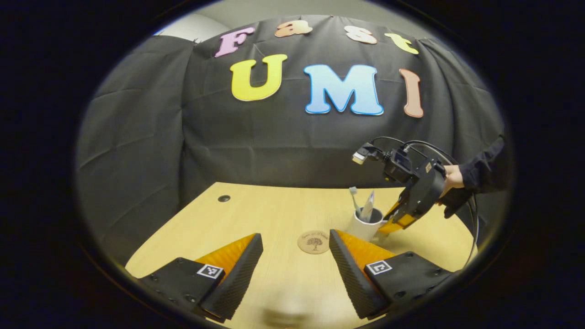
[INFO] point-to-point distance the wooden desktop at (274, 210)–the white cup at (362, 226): 33.8 centimeters
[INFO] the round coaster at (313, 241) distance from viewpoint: 37.1 centimeters
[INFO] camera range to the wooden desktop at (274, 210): 54.4 centimeters
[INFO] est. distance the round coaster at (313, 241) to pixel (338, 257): 30.5 centimeters
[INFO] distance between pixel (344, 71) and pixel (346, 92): 15.2 centimeters
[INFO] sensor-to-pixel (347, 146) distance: 73.8 centimeters
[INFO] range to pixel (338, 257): 10.4 centimeters
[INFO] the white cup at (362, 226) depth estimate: 31.5 centimeters
